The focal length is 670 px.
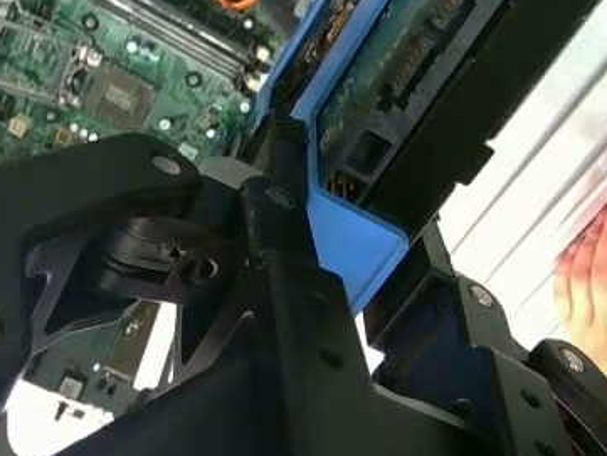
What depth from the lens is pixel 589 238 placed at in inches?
20.15

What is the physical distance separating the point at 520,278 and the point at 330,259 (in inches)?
18.00

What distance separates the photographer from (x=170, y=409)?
0.073 meters

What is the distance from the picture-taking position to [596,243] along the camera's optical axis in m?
0.506

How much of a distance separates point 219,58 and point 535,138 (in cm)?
23.3

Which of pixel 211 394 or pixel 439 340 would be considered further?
pixel 439 340

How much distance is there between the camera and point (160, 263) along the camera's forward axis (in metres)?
0.110

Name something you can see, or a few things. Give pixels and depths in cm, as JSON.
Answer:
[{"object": "disk", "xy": [471, 5], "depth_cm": 11.4}]

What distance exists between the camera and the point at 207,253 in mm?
112

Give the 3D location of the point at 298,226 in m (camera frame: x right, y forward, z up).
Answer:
(-0.001, 0.109, 0.000)

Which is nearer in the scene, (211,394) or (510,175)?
(211,394)

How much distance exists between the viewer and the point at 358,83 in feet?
0.446

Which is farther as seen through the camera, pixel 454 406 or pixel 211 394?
pixel 454 406

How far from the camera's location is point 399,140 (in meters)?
0.125

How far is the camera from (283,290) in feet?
0.286

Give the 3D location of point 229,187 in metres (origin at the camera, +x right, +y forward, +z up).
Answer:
(-0.013, 0.119, 0.007)

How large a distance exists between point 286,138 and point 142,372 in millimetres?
346
